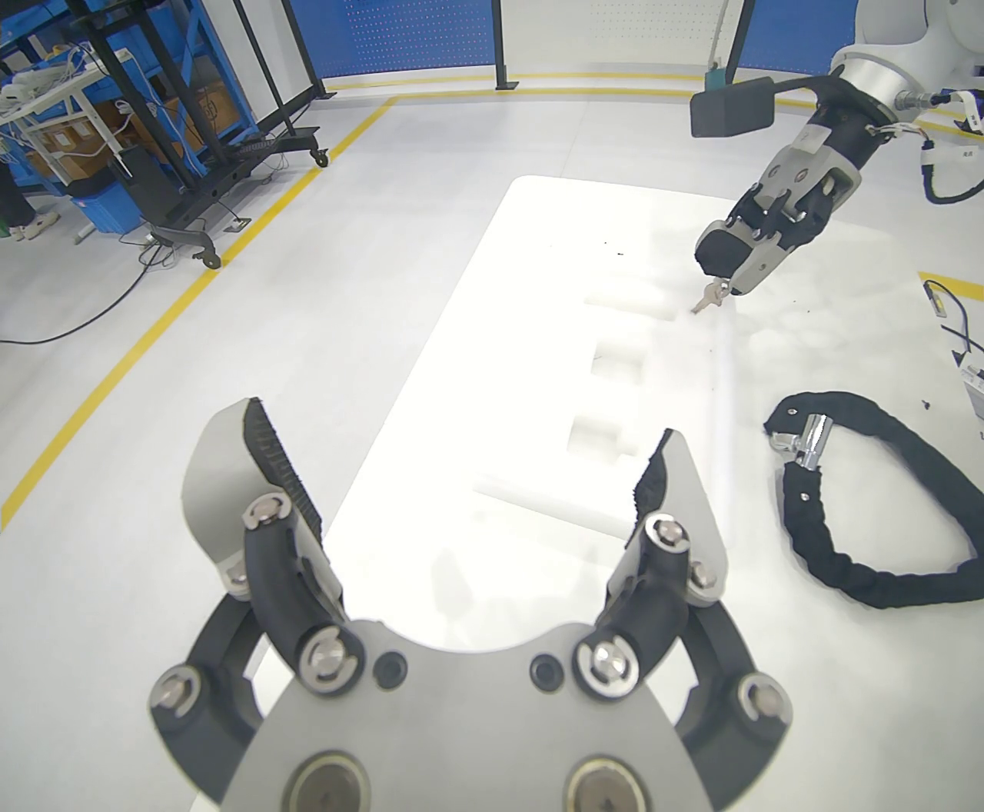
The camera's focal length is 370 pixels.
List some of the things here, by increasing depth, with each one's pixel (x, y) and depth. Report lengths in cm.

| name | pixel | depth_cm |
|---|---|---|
| black rolling stand | [169, 207] | 164.9 |
| blue plastic bin | [112, 210] | 194.7 |
| blue metal shelf | [200, 38] | 194.7 |
| cardboard box | [214, 100] | 215.6 |

